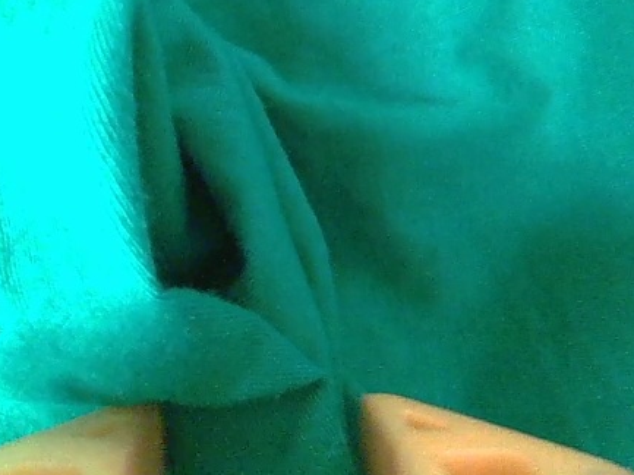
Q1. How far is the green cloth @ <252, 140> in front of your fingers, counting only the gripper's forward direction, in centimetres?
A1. 1.8

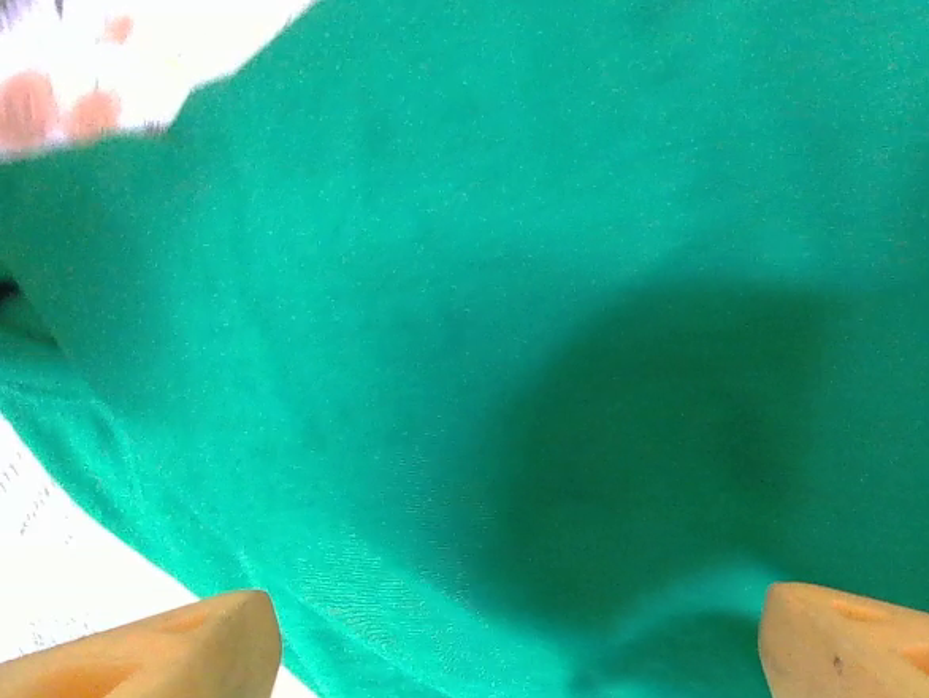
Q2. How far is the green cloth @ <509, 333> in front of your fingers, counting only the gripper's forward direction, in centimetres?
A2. 6.6

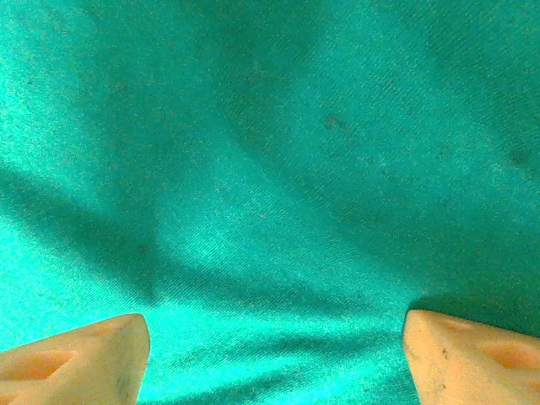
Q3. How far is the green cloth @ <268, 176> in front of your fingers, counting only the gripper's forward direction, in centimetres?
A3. 0.9

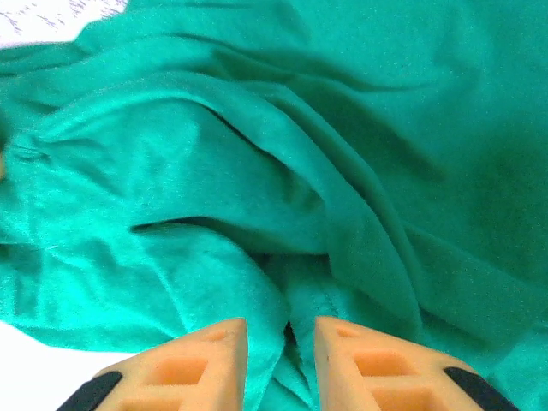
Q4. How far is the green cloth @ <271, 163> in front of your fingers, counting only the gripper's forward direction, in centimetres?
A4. 4.7

